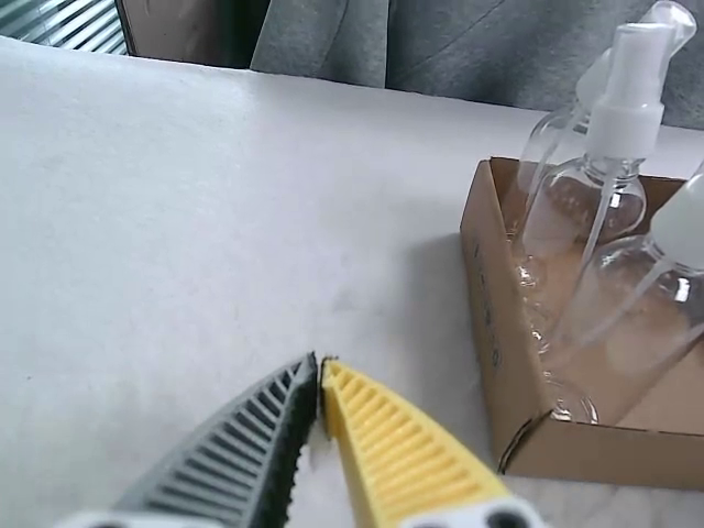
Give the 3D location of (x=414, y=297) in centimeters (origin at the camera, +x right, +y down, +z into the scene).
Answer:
(3.2, 1.7, 26.6)

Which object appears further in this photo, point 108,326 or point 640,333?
point 108,326

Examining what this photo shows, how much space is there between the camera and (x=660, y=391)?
0.774ft

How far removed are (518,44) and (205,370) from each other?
0.352m

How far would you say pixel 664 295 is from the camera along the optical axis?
0.156 m

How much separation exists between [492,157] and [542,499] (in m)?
0.172

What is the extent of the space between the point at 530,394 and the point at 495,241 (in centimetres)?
8.1

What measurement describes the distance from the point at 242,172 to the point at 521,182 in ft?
0.583

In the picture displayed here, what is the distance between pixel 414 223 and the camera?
308mm

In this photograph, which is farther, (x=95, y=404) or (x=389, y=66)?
(x=389, y=66)

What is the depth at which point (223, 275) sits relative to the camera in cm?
26.3

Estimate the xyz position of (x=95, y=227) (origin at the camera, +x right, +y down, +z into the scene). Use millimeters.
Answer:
(-145, -21, 279)

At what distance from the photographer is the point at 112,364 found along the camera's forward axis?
0.222 meters

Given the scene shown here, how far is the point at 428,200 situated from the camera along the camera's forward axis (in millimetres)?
326

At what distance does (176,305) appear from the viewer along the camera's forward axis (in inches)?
9.74

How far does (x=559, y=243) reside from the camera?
8.36 inches

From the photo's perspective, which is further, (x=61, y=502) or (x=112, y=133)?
(x=112, y=133)
